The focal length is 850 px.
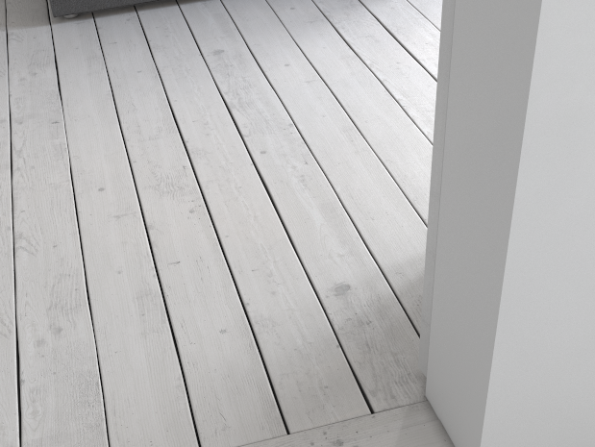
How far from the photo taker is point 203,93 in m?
2.85

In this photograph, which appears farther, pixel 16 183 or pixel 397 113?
pixel 397 113

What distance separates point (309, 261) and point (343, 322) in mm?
230

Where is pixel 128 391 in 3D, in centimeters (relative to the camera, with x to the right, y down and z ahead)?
(-36, 36, 179)

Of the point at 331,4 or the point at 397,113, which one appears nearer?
the point at 397,113

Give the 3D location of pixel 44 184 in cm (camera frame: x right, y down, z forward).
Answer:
(-73, -11, 244)

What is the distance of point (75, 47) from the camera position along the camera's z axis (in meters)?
3.18

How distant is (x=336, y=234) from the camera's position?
86.7 inches

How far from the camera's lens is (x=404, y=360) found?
184 centimetres

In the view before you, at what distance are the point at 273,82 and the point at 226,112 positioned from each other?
247 millimetres

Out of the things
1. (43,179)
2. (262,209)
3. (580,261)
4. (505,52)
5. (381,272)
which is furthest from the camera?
(43,179)

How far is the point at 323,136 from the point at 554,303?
1331mm

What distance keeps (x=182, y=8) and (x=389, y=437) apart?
2.29m

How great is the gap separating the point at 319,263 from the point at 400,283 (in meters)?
0.20

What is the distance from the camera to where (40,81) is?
2.97 m

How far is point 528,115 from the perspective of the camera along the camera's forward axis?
113 centimetres

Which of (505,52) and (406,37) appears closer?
(505,52)

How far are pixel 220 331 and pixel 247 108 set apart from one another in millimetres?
1029

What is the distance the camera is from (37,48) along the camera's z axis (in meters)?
3.19

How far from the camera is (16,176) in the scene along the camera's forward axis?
2476 mm

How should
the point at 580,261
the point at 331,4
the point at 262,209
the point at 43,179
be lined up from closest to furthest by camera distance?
the point at 580,261
the point at 262,209
the point at 43,179
the point at 331,4

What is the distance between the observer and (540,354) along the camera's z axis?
4.66ft

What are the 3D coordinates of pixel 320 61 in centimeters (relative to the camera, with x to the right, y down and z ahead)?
(8, -57, 301)
